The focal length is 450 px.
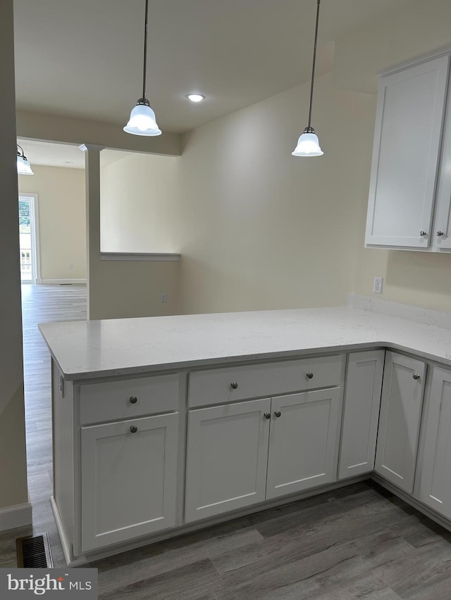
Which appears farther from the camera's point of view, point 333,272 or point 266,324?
point 333,272

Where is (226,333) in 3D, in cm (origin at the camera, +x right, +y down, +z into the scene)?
(1, 16, 225)

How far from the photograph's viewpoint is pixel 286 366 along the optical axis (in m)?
2.04

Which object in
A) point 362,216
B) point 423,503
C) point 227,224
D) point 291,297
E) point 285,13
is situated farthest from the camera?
point 227,224

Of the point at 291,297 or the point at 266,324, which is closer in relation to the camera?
the point at 266,324

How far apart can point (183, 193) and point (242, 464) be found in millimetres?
4452

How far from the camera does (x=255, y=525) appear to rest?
212 cm

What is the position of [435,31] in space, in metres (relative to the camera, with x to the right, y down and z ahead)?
(1.02, -1.31, 2.21)

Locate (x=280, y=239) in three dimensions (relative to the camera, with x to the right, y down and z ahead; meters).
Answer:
(0.48, -0.54, 4.03)

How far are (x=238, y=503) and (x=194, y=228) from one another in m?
4.06

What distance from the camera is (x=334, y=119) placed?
11.0 ft

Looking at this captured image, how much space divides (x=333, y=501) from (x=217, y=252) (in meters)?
3.27

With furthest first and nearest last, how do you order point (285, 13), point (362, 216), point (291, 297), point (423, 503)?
1. point (291, 297)
2. point (362, 216)
3. point (285, 13)
4. point (423, 503)

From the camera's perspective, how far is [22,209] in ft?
34.0

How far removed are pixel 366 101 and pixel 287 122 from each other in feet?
3.06

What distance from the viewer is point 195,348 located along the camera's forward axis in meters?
1.93

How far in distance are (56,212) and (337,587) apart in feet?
34.1

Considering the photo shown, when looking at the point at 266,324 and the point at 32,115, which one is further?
the point at 32,115

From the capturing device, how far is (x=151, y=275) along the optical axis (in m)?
6.10

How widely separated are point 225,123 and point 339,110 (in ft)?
6.02

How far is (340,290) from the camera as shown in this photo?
337 centimetres

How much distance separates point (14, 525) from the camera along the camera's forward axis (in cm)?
204

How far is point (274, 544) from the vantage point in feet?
6.52
